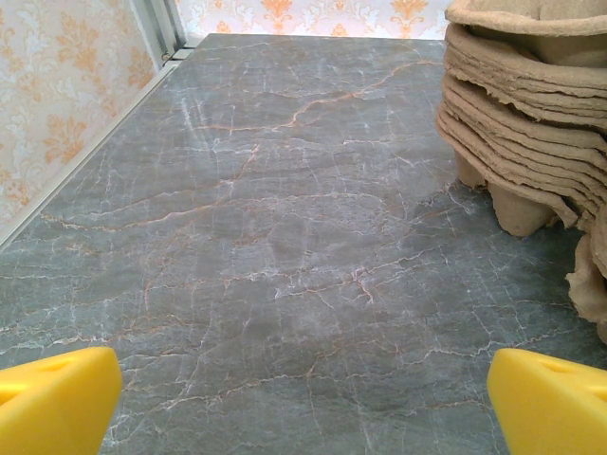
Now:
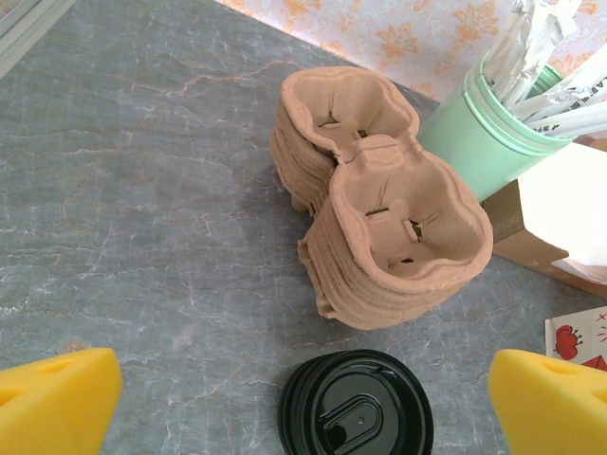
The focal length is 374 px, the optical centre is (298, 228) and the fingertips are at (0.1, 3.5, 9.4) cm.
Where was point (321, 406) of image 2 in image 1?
out of view
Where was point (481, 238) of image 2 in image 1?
out of view
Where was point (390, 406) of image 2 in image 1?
out of view
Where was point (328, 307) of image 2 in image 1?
out of view
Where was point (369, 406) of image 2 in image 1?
out of view
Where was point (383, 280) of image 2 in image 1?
out of view
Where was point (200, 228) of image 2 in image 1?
[354, 294]
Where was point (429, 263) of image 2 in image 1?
out of view
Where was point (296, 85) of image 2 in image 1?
[470, 7]
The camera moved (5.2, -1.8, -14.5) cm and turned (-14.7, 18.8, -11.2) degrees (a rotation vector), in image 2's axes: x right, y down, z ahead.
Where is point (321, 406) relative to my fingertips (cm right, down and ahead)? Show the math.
In image 1: out of view, so can't triangulate
Depth by eye ≈ 24.7 cm
Right of the camera = (x − centre x) × depth / focal length = (321 − 298) × 24.7 / 374 = 1.5 cm
Down from the camera = (y − centre y) × depth / focal length = (406 − 228) × 24.7 / 374 = 11.8 cm
From the fingertips = (right, down, depth) − fingertips = (1.5, 11.8, 24.7) − (0.1, 3.5, 9.4) = (1.4, 8.3, 15.3) cm
Is that point where the fingertips would close? no
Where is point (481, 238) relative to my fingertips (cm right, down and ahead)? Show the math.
In image 1: out of view, so can't triangulate
Depth by eye ≈ 25.4 cm
Right of the camera = (x − centre x) × depth / focal length = (481 − 298) × 25.4 / 374 = 12.4 cm
Down from the camera = (y − centre y) × depth / focal length = (238 − 228) × 25.4 / 374 = 0.7 cm
From the fingertips = (right, down, depth) − fingertips = (12.4, 0.7, 25.4) − (0.1, 3.5, 9.4) = (12.3, -2.8, 16.0) cm
Is that point where the fingertips would close? no
